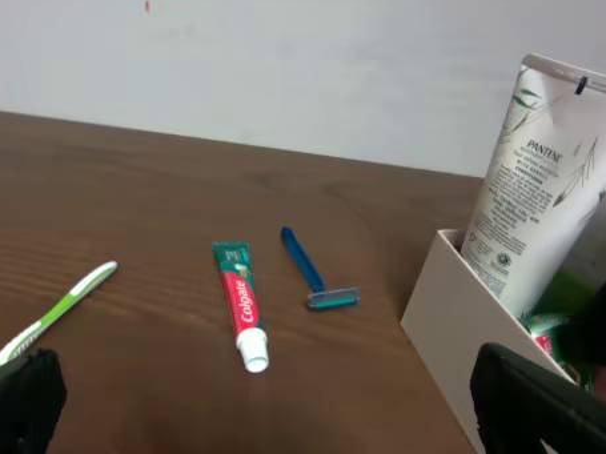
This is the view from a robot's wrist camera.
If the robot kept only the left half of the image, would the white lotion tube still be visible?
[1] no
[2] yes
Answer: 1
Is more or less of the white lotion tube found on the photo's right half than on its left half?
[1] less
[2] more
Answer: 2
